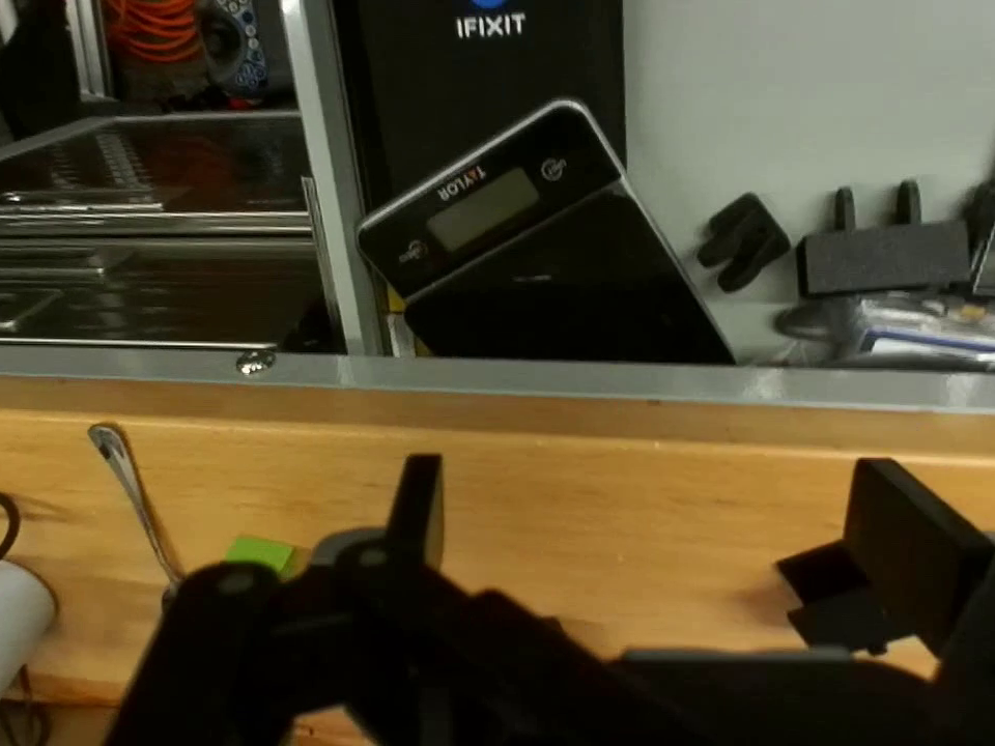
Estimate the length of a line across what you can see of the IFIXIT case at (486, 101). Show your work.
Physical size ≈ 14.7 cm
Endpoints: (348, 105), (624, 98)
Apparent size = √((624 - 348)² + (105 - 98)²) = 276 px
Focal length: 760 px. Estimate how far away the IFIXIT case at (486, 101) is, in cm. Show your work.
Distance = focal length · physical size / apparent size = 760 · 14.7 / 276 = 40.5 cm
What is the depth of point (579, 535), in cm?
37.0
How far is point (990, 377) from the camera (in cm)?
36.5
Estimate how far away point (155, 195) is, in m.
0.646
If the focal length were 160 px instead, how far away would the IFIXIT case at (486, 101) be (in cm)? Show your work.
Distance = focal length · physical size / apparent size = 160 · 14.7 / 276 = 8.5 cm
